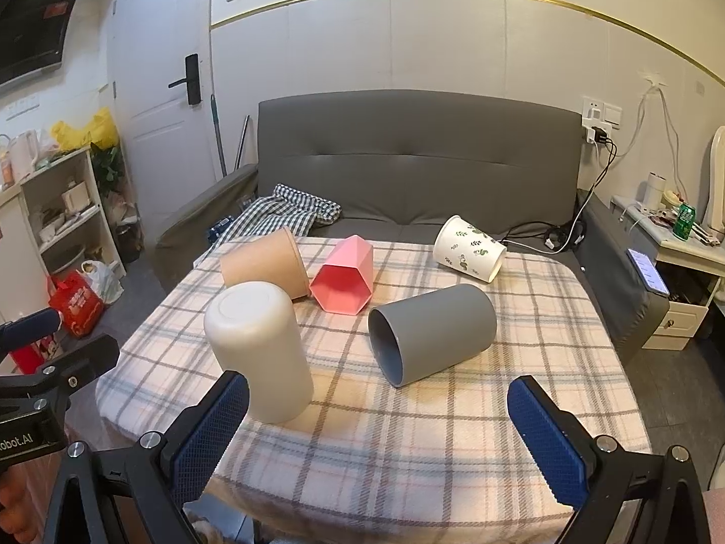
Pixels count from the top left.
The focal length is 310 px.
**Should I tell a person facing the camera to turn to their right from the white paper cup near (462, 247) to find the brown cup near (271, 258)?**
yes

**If the wrist camera were rolled a full turn about its viewing axis before the shot, which side of the pink hexagonal cup near (342, 286) would the white paper cup near (462, 247) appear on, right or left?**
right

**If the photo were rotated 180 degrees, would the brown cup near (271, 258) be to the left or right of the grey cup near (420, 336)?**
right

